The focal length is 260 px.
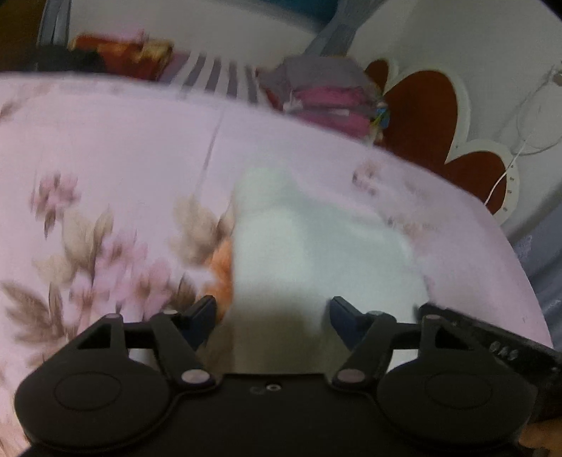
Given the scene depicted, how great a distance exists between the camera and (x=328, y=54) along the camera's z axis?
1410mm

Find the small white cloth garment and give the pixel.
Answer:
(316, 253)

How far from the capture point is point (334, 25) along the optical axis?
1.256m

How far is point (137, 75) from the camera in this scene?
73.1 cm

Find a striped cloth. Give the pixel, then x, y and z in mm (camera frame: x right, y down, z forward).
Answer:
(217, 74), at (-318, -787, 1148)

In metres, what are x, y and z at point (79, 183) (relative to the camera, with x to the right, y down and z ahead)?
(-0.172, -0.040, 0.175)

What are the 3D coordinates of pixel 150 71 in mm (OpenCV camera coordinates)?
(-481, -592, 766)

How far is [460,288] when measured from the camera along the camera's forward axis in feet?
1.045

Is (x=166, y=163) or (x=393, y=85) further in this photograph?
(x=393, y=85)

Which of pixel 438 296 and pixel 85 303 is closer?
pixel 85 303

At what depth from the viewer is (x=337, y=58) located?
1294 millimetres

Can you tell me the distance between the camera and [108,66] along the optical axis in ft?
2.190

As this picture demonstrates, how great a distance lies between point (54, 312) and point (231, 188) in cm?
18.8

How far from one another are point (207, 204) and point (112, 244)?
90 mm

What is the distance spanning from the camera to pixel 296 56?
50.95 inches

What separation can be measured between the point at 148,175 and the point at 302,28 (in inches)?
66.03

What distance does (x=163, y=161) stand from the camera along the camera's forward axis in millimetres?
232

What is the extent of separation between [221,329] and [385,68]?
1725 millimetres

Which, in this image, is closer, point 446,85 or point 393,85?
point 446,85
